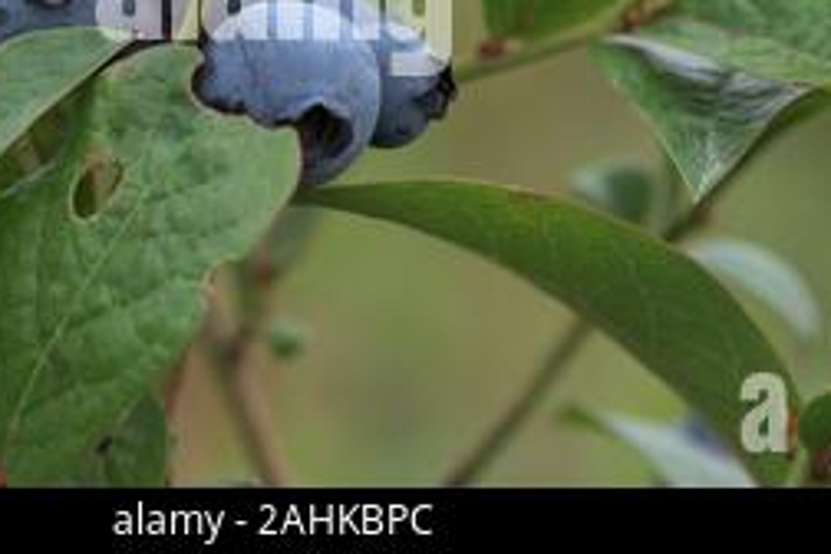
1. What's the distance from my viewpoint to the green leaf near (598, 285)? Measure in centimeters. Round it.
That's 25 centimeters.
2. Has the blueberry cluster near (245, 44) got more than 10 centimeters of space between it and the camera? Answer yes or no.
Yes.
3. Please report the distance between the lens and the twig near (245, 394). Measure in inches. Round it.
13 inches.
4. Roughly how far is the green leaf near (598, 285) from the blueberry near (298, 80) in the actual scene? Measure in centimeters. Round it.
Close to 3 centimeters.
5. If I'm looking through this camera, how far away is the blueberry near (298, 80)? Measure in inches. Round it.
Roughly 9 inches.
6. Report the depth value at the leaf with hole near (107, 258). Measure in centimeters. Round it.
About 23 centimeters.
